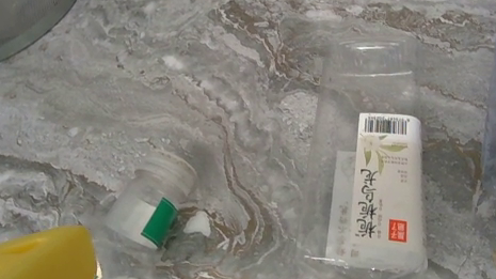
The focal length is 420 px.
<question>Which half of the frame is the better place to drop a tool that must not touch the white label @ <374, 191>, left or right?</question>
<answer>left</answer>
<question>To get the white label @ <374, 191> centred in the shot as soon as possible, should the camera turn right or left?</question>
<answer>right</answer>
